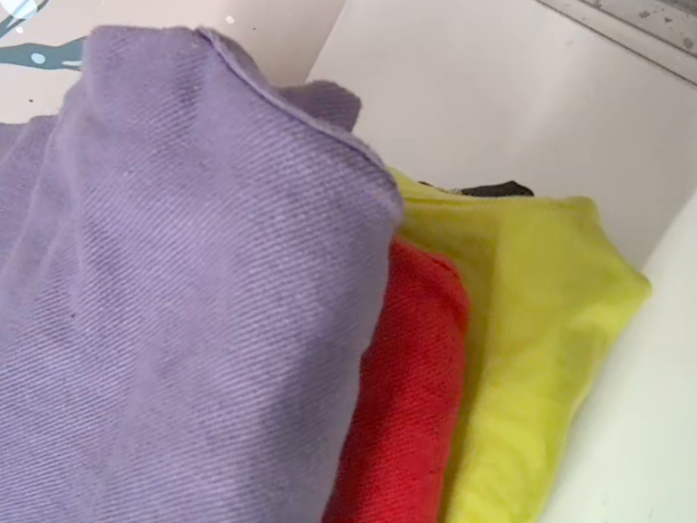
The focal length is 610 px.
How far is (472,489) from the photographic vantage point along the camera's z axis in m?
0.18

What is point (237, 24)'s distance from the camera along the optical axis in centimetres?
48.7

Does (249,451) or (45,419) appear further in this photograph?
(45,419)

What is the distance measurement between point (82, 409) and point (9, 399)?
3.3cm

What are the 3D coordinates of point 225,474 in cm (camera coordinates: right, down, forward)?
(-2.8, 4.6, 14.4)

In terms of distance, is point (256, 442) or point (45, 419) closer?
point (256, 442)

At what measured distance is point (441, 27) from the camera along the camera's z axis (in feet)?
1.19

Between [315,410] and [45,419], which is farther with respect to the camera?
[45,419]

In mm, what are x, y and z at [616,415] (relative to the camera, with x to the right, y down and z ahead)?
(104, 55, 227)

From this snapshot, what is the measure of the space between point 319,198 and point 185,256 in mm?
42

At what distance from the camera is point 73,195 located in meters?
0.19

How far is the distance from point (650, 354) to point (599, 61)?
0.12 m

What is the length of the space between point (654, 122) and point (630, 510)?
0.14m

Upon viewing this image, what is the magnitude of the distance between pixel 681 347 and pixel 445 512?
0.345 feet

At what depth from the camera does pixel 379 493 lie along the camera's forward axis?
16.7 centimetres

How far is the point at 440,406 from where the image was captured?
0.563 ft

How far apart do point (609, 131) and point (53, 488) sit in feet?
0.79

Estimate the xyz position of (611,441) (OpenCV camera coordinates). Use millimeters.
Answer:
(102, 65, 227)

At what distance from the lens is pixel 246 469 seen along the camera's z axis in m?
0.14

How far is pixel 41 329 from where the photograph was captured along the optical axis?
0.20 meters

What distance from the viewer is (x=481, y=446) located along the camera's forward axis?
7.25 inches
